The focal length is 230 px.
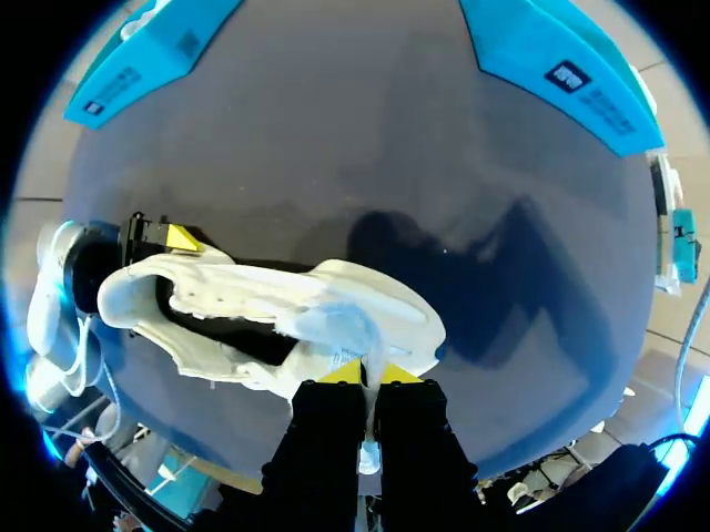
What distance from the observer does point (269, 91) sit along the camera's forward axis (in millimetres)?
182

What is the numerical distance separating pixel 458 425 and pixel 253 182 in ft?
1.21

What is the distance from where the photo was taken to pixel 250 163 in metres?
0.19

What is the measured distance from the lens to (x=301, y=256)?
20.7 cm

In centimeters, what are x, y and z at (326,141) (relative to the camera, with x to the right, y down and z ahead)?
(-4.2, -12.6, 19.5)

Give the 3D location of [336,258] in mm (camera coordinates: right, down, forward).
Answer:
(-30, -13, 208)

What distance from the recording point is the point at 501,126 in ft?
0.66

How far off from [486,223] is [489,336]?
122 millimetres

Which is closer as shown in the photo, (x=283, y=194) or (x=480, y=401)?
(x=283, y=194)

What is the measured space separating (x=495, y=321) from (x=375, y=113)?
25.2 centimetres

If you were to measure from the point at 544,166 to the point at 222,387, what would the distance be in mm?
481

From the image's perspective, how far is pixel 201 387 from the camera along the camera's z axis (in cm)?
21.8

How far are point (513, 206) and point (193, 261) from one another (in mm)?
323

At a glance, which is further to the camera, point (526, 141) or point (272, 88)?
point (526, 141)

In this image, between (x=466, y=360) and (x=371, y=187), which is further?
(x=466, y=360)

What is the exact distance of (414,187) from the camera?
205mm

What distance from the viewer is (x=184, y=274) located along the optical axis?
0.16m

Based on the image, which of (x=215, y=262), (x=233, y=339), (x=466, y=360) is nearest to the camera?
(x=215, y=262)

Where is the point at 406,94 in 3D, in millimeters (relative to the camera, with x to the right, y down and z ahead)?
(38, -188, 192)

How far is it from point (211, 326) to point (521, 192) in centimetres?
36.5

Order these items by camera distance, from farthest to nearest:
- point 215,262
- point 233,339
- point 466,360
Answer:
1. point 466,360
2. point 233,339
3. point 215,262

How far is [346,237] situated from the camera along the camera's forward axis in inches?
8.16

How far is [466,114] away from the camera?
197 mm
